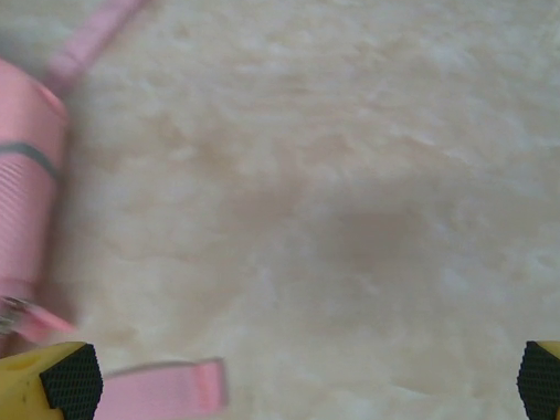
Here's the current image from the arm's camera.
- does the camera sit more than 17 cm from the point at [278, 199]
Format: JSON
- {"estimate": true}
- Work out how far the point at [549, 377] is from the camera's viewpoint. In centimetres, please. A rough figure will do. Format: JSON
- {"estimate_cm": 8}
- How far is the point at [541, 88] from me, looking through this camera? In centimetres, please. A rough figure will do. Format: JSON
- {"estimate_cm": 33}
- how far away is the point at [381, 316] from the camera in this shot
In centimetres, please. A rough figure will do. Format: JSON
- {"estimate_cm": 25}
